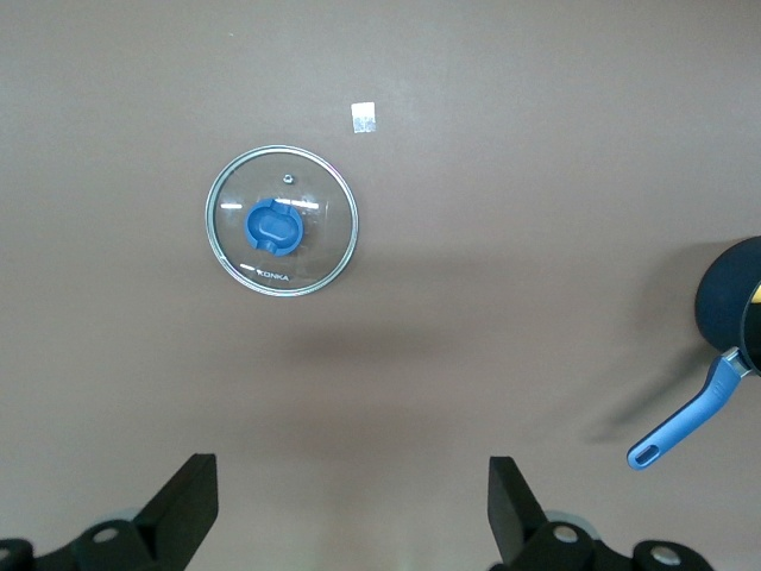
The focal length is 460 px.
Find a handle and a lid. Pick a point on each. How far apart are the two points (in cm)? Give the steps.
Handle: at (728, 369), depth ≈ 51.9 cm
Lid: at (281, 208), depth ≈ 48.0 cm
Gap in the image plane ≈ 52.8 cm
Depth gap = 51.9 − 48.0 = 3.9 cm
Distance = √(gap in the image plane² + depth gap²) = √(52.8² + 3.9²) = 52.9 cm
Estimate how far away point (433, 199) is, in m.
0.531
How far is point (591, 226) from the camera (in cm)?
54.5
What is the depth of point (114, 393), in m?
0.578
